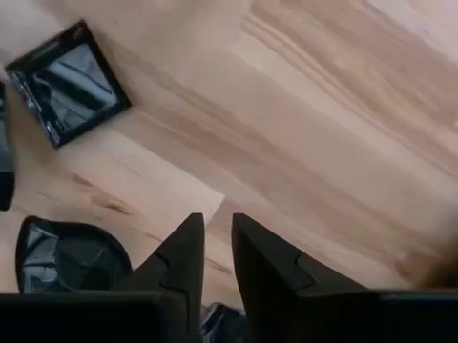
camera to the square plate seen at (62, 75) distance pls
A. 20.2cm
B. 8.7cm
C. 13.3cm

A. 20.2cm

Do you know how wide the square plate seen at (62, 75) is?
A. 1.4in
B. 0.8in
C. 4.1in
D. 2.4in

D. 2.4in

